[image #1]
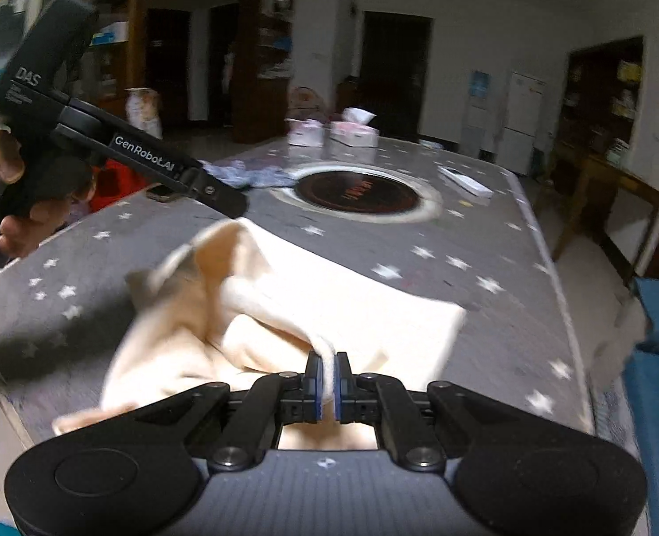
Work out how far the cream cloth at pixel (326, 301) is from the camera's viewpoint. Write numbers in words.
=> thirty centimetres
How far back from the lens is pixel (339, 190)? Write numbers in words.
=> fifty-nine centimetres
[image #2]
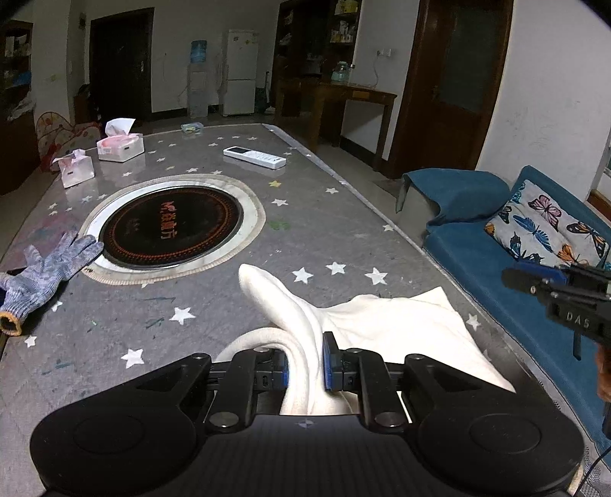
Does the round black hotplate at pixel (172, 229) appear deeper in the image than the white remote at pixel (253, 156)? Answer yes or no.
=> no
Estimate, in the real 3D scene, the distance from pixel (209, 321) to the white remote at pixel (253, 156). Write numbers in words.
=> forty-four centimetres
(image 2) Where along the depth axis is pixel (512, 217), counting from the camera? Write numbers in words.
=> one hundred thirteen centimetres
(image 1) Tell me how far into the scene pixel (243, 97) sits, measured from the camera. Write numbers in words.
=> three hundred fifty-five centimetres
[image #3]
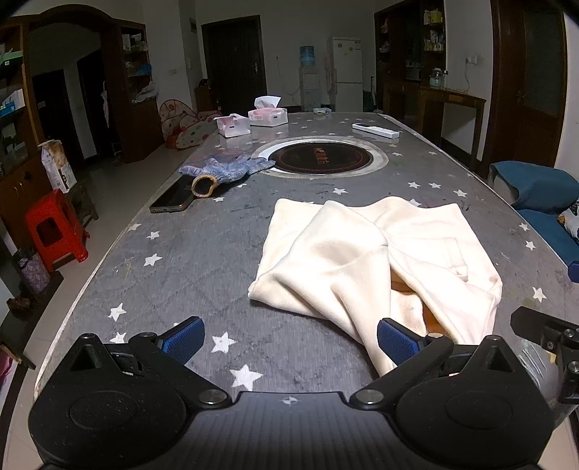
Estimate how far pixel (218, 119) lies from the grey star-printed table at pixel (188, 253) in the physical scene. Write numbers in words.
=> sixty-eight centimetres
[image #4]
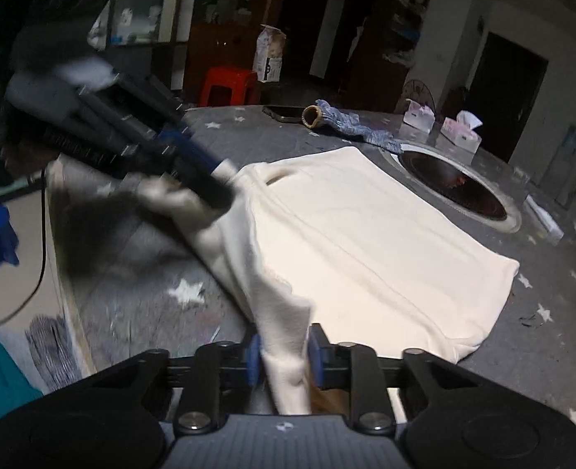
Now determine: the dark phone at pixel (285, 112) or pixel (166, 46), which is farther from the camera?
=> pixel (166, 46)
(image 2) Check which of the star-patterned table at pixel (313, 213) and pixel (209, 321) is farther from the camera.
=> the star-patterned table at pixel (313, 213)
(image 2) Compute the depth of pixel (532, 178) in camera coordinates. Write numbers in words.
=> one hundred fourteen centimetres
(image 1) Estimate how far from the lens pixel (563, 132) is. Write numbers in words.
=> three hundred forty-one centimetres
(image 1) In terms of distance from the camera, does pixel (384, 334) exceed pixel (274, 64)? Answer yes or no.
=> no
